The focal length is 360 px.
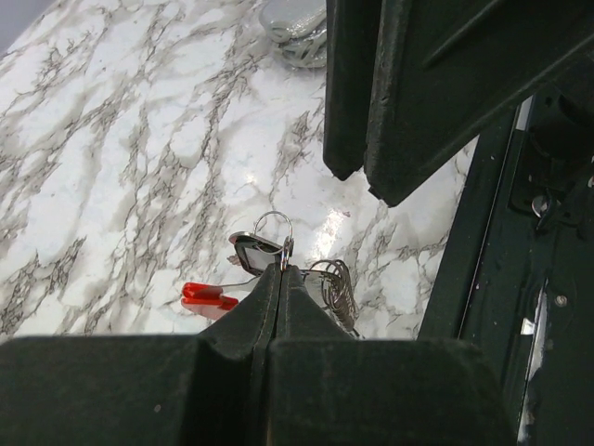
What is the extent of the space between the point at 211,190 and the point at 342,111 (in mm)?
321

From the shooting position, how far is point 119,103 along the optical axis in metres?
0.499

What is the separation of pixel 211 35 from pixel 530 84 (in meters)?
0.547

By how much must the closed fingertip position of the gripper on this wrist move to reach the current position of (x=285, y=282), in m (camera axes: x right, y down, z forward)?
(0.002, 0.000, -0.027)

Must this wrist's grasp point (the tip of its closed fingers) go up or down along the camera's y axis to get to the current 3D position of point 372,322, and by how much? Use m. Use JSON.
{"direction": "down", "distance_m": 0.074}

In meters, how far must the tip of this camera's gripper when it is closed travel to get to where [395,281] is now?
0.244

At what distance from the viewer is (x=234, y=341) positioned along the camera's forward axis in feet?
0.246

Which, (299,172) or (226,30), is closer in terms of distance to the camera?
(299,172)

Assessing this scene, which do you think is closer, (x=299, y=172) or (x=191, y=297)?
(x=191, y=297)

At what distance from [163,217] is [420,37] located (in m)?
0.380

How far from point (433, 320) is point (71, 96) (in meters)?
0.557

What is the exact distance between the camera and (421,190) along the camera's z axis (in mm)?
406

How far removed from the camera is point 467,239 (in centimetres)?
38.2

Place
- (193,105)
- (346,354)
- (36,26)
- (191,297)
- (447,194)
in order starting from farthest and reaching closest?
(36,26)
(193,105)
(447,194)
(191,297)
(346,354)

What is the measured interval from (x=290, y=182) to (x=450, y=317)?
0.728 ft

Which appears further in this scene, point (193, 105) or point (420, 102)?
point (193, 105)

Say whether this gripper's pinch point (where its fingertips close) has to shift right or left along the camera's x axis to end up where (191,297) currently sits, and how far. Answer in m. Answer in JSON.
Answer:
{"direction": "left", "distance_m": 0.050}

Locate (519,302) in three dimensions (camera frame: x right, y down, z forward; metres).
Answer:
(0.213, 0.073, 0.349)

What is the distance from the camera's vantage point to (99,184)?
17.55 inches

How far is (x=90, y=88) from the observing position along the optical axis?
515 mm

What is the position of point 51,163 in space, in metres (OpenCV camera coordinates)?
(-0.321, -0.083, 0.466)

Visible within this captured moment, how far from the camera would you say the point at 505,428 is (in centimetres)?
2.9

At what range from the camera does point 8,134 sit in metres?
0.493

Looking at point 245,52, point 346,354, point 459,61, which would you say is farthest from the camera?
point 245,52

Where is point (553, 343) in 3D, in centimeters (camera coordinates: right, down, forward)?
(23.3, 10.6, 33.0)

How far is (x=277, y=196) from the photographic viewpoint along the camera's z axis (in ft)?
1.371

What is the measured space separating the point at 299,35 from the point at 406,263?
12.23 inches
